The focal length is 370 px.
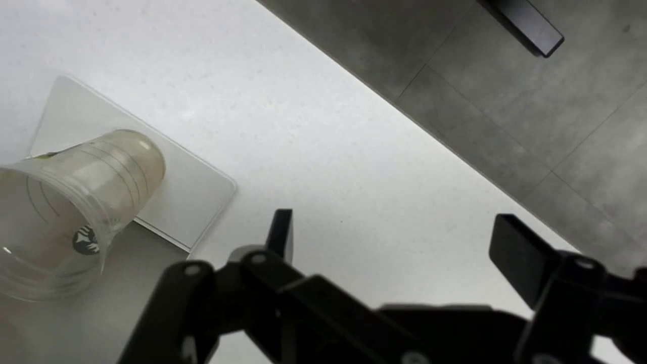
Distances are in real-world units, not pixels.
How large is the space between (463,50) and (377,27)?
0.920ft

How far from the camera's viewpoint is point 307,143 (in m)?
0.36

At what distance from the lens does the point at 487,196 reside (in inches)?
15.25

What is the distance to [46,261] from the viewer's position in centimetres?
26.6

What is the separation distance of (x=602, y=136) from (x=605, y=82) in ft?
0.61

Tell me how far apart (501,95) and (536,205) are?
45.2 centimetres

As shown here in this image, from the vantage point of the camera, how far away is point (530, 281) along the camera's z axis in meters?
0.13

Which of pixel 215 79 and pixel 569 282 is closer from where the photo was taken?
pixel 569 282

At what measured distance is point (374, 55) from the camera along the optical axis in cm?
116.1

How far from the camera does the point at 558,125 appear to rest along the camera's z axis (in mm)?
1253

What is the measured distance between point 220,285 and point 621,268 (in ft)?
6.12

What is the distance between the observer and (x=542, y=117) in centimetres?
124.2

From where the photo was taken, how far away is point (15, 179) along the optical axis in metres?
0.26

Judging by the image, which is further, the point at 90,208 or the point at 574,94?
the point at 574,94

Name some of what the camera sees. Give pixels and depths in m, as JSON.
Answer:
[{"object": "cup", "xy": [114, 176], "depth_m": 0.265}]

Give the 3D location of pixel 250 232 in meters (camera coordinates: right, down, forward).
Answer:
(-0.082, 0.053, 0.404)

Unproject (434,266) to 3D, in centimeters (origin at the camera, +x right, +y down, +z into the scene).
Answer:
(12.5, 9.4, 42.2)

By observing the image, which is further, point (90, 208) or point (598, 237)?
point (598, 237)
